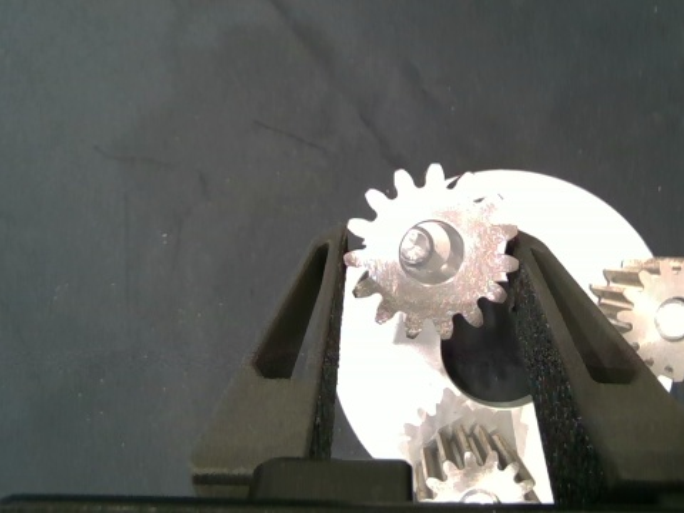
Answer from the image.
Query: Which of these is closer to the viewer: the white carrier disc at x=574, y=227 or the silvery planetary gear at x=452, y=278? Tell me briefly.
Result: Closer: the silvery planetary gear
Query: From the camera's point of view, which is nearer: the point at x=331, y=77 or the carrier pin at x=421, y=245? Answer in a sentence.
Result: The carrier pin at x=421, y=245 is closest.
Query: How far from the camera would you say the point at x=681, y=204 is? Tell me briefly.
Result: Estimated at 18.1 cm.
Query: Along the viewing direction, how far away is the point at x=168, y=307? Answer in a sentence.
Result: That's 20.0 cm.
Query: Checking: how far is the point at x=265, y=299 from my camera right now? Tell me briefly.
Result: Roughly 19.6 cm from the viewpoint.
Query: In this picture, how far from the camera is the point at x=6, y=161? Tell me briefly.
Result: Around 20.8 cm.
